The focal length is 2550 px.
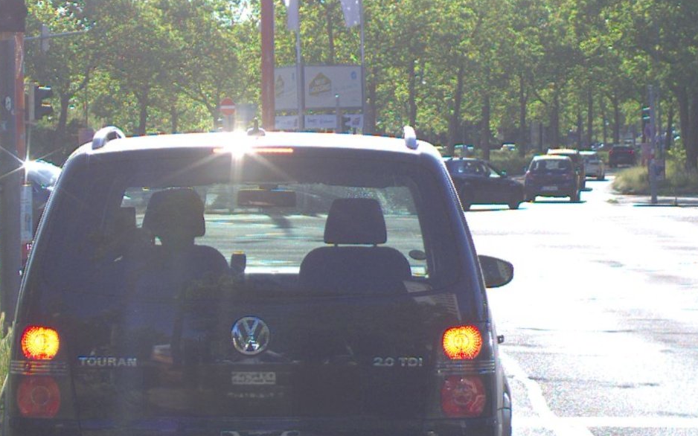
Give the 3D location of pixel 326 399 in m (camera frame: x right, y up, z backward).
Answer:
(-0.07, -0.57, -8.09)

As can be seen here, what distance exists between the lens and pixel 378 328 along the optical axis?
26.3 feet

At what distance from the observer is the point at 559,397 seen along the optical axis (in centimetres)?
1656

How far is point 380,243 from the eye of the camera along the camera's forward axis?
26.5 ft

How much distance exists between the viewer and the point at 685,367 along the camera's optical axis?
764 inches

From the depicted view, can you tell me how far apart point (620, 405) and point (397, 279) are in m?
8.25

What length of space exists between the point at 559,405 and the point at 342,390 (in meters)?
8.19

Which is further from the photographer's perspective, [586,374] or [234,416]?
[586,374]

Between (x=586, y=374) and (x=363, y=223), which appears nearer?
(x=363, y=223)

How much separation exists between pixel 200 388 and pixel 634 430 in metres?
6.91

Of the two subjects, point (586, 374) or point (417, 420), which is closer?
point (417, 420)

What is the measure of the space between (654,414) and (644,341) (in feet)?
21.8

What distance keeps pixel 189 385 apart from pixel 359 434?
2.10 ft

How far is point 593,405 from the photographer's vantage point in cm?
1619

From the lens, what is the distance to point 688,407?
16086 millimetres

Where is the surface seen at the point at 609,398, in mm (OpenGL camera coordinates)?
(1707, -1173, -16714)

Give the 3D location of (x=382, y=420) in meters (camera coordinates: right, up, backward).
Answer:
(0.11, -0.63, -8.01)

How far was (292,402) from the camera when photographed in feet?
26.3

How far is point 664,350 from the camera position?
21215 mm

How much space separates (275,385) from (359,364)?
276 mm

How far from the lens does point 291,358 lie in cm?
799
